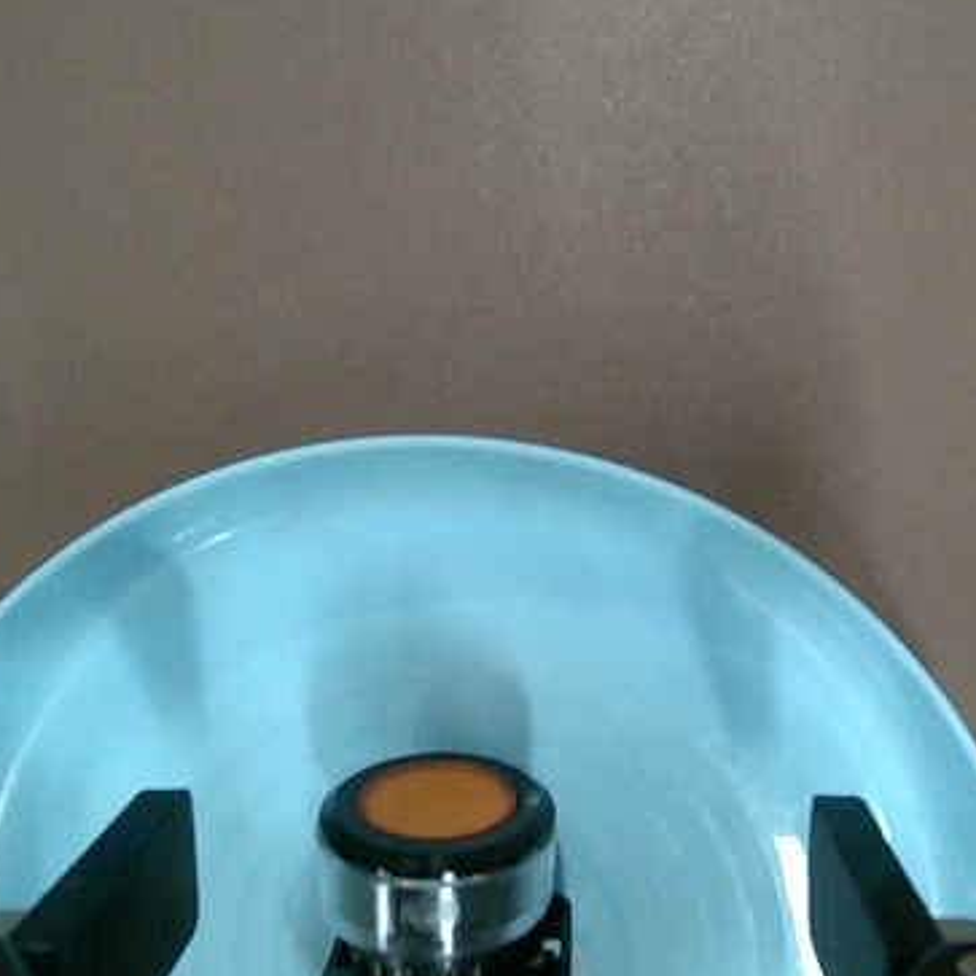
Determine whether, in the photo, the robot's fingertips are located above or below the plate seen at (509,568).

below

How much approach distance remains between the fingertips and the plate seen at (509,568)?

0.7 cm

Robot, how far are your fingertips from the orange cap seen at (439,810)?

1.8 cm

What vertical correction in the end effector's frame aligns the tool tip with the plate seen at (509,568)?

up 4.4 cm

